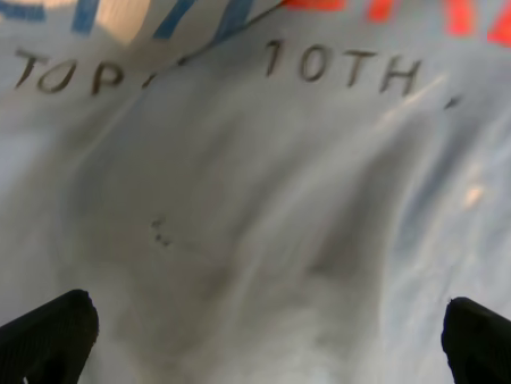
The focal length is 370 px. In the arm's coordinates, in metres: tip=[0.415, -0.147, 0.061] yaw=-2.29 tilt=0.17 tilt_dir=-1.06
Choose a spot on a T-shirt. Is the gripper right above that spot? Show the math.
T-shirt: pixel (283, 156)
Where the gripper would land: (259, 214)
Offset right in the picture: about 0.009 m
Offset up in the picture: about 0.026 m
Picture right, in the arm's axes = (cos(yaw), sin(yaw)) = (cos(-2.29), sin(-2.29)) = (-0.659, -0.752)
Picture up, in the arm's axes = (-sin(yaw), cos(yaw)) = (0.752, -0.659)
Move = offset right * picture right + offset up * picture up = 0.009 * (-0.659, -0.752) + 0.026 * (0.752, -0.659) = (0.014, -0.024) m
New position = tip + move = (0.415, -0.147) + (0.014, -0.024) = (0.429, -0.171) m
Distance to move = sqrt(0.014^2 + (-0.024)^2) = 0.028 m
Lined up (within 0.02 m)? 0.028 >= 0.02, so no
